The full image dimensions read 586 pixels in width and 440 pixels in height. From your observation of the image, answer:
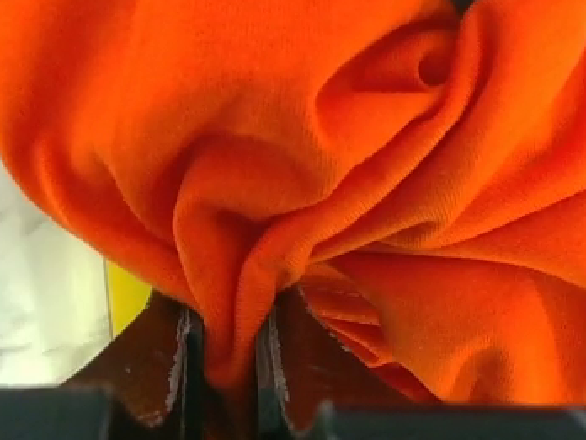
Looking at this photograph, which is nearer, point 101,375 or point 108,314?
point 101,375

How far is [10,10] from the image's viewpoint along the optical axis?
0.10 m

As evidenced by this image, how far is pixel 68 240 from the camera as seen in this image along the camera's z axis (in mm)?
183

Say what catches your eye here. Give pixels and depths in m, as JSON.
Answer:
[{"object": "orange t-shirt", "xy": [366, 154], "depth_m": 0.099}]

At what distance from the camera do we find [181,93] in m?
0.09

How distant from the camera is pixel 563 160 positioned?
0.385ft

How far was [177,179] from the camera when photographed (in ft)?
0.33

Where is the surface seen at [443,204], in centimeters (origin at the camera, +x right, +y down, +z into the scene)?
(2.4, -0.3, 10.7)

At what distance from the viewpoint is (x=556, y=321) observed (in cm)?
13.4

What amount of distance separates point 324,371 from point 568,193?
6.1 centimetres

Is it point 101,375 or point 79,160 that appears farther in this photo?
point 79,160

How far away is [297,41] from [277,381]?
47 mm

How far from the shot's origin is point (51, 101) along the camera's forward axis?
0.333ft

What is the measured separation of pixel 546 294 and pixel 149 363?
0.268ft

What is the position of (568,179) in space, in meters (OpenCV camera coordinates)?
(0.047, -0.007, 0.118)

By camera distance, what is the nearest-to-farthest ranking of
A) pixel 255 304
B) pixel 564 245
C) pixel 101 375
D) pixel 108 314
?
pixel 101 375, pixel 255 304, pixel 564 245, pixel 108 314

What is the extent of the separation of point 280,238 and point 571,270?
2.30 inches

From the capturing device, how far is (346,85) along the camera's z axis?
4.04 inches
